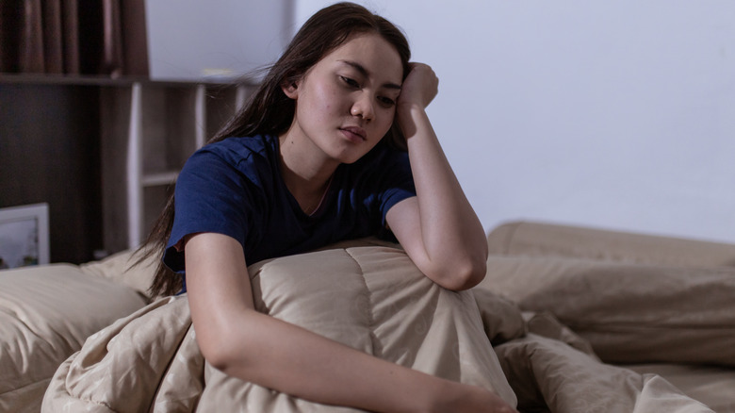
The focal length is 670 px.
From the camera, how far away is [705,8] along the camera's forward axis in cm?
245

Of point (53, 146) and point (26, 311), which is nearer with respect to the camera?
point (26, 311)

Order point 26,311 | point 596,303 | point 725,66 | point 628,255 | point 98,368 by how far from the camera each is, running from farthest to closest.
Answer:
point 725,66
point 628,255
point 596,303
point 26,311
point 98,368

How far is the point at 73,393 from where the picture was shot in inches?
36.7

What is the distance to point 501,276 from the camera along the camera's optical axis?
181 cm

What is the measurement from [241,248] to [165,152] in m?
1.91

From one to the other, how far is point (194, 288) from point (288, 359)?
0.18 meters

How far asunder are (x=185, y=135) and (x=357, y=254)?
1897mm

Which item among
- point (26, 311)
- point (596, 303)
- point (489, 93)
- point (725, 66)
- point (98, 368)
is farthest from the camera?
point (489, 93)

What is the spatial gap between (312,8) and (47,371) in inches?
107

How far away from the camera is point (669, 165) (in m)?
2.60

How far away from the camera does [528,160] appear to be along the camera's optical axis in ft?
9.65

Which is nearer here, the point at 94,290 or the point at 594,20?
the point at 94,290

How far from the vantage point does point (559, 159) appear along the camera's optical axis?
286cm

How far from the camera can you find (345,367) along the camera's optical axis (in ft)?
2.85

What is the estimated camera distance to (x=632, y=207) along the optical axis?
2713mm

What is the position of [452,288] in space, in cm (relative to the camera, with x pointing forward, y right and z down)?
(110, 14, 13)

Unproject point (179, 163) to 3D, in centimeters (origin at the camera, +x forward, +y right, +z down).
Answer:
(283, -80, -18)

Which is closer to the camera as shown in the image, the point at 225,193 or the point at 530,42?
the point at 225,193

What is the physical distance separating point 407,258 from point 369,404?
0.32m

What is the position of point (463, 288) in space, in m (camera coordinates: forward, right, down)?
(1.11, 0.16, 0.14)

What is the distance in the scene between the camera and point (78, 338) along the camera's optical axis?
1229 mm

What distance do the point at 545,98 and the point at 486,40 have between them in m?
0.38
